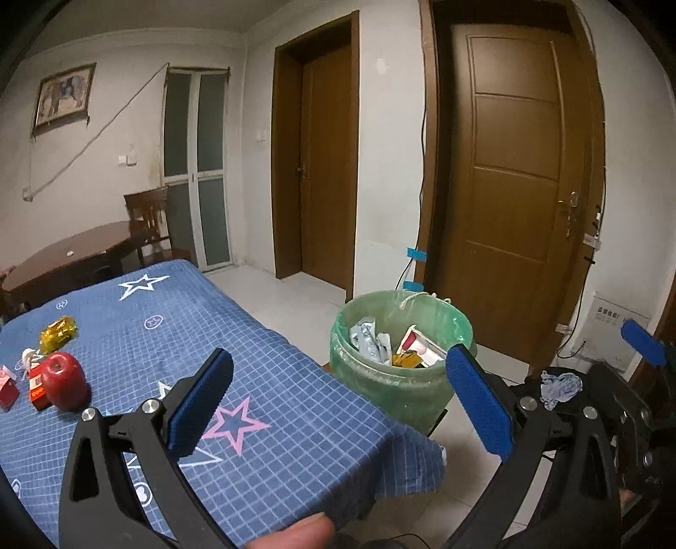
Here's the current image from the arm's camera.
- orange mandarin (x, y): not in view
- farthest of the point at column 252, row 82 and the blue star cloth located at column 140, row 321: point at column 252, row 82
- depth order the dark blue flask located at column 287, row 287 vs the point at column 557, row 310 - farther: not in view
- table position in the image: column 254, row 486
